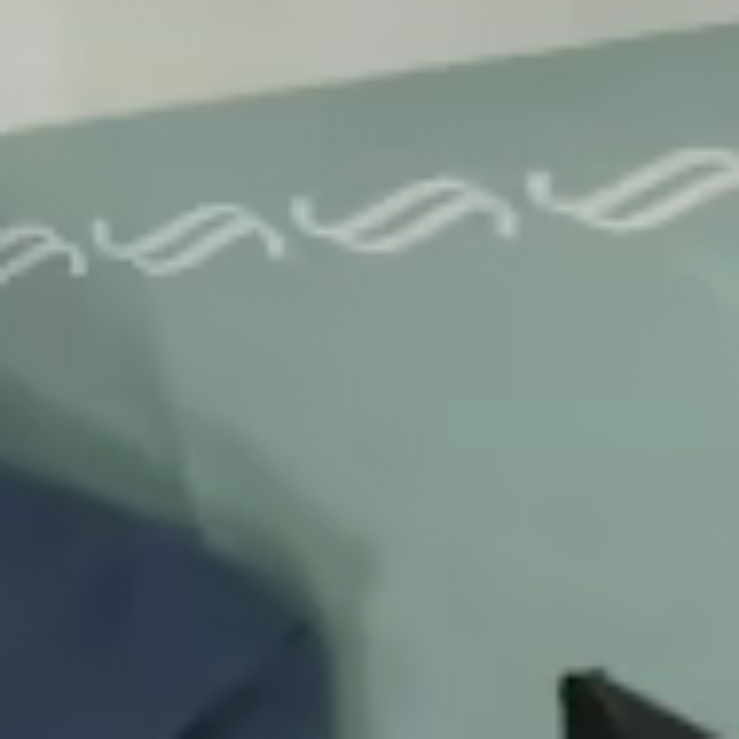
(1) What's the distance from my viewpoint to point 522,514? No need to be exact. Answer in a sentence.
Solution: The scene depth at point 522,514 is 10in.
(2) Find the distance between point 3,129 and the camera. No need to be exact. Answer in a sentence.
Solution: The scene depth at point 3,129 is 11in.
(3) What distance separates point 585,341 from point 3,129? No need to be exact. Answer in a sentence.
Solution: A straight line from point 585,341 to point 3,129 would be 4in long.
